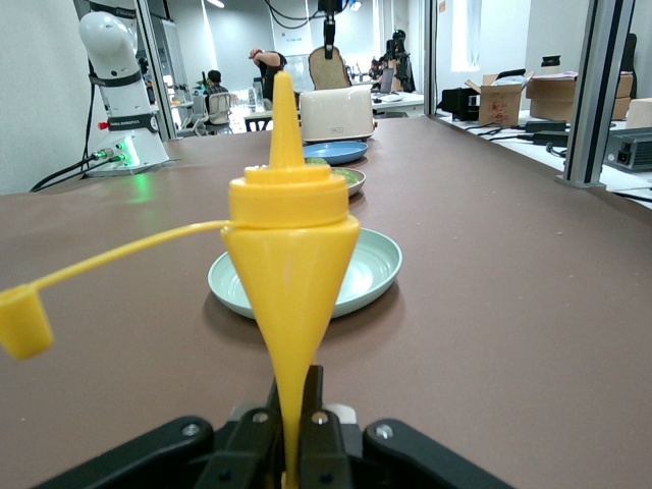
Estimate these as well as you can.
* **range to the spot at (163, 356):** 32.2 centimeters
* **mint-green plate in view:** yes
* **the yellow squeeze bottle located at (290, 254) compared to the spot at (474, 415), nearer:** the yellow squeeze bottle located at (290, 254)
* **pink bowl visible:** no
